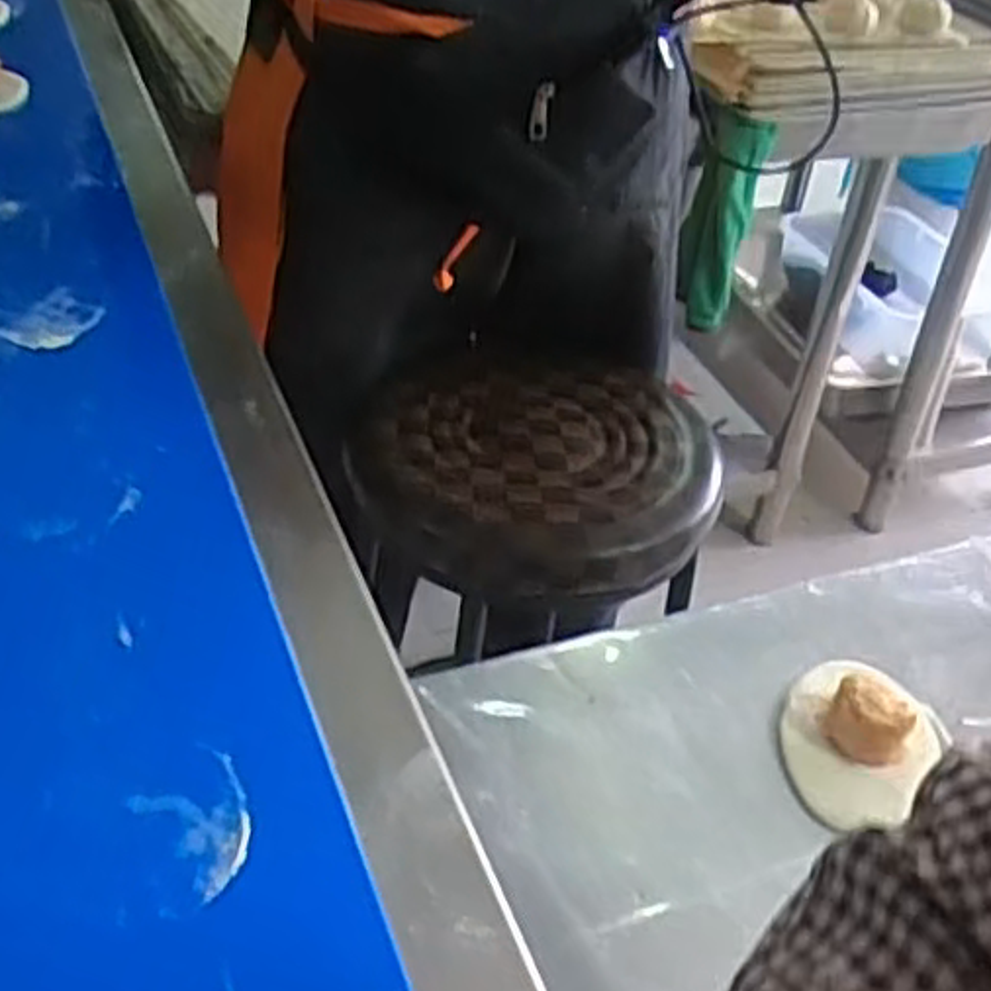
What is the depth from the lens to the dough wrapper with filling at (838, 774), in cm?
62.2
